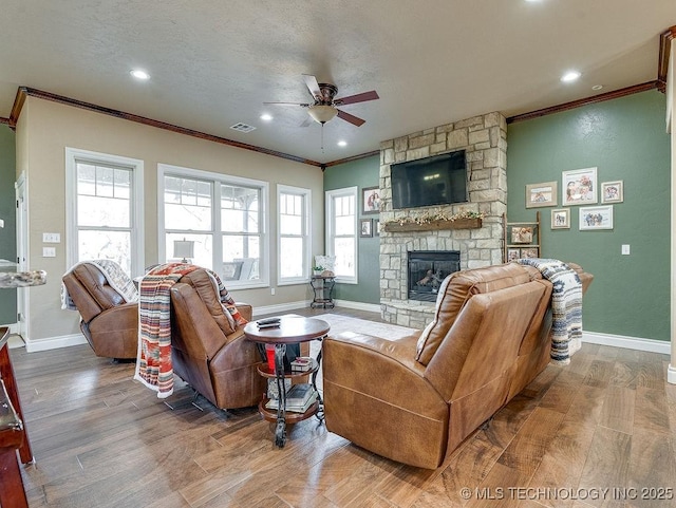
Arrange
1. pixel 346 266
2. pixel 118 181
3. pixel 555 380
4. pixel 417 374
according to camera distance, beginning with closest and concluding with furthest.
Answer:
pixel 417 374
pixel 555 380
pixel 118 181
pixel 346 266

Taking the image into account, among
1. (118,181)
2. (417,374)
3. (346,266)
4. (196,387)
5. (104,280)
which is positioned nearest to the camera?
(417,374)

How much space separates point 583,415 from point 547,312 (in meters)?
0.76

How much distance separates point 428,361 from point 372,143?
4.94m

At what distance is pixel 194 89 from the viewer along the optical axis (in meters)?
3.97

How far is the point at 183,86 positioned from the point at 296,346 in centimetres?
331

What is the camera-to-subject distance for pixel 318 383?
3.01 metres

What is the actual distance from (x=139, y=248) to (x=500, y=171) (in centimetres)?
515

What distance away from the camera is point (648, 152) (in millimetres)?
3893

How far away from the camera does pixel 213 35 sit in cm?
298

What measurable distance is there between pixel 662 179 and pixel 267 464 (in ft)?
15.9

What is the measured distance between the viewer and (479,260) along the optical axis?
4836mm

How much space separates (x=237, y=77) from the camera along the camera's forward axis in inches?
146

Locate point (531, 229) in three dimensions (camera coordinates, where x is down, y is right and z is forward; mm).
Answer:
(-331, 2643, 4676)

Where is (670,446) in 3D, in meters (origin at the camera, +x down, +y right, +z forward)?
(1.13, 1.95, 2.01)

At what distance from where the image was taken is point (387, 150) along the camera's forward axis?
585cm

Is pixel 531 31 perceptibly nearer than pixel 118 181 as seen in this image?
Yes

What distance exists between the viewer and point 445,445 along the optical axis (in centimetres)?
165

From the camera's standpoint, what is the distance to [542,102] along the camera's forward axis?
4359mm

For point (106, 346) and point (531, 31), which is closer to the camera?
point (531, 31)

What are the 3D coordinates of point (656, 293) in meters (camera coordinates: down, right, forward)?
(0.44, 3.58, 3.85)

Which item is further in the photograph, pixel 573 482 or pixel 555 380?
pixel 555 380

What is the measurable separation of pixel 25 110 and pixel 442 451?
5.55m
